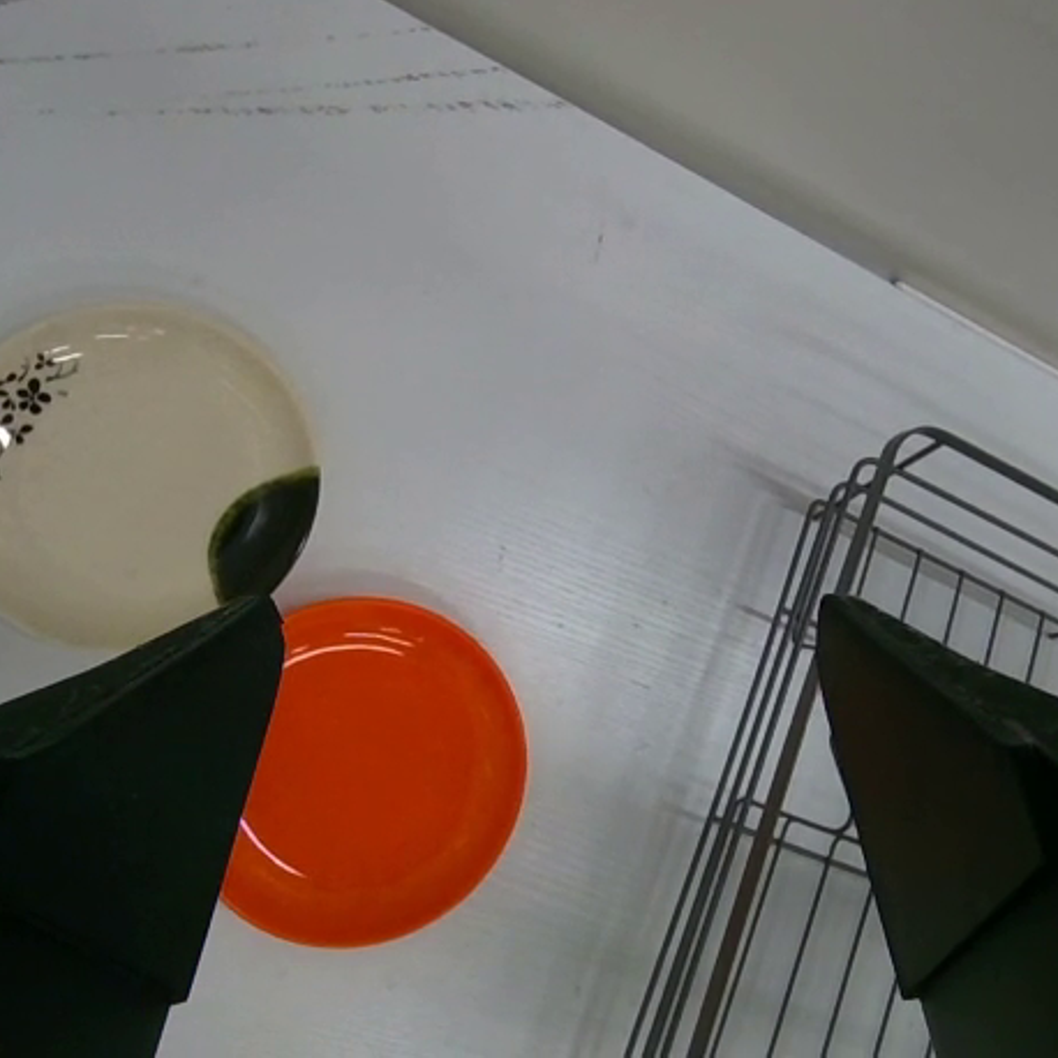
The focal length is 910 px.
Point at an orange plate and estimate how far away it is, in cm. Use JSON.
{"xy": [389, 786], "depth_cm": 40.9}
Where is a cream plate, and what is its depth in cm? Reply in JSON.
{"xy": [125, 470], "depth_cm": 39.4}
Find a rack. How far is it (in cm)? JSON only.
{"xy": [994, 562], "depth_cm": 53.5}
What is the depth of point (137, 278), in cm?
40.6
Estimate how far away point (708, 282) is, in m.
0.496
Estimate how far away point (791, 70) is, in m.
0.425
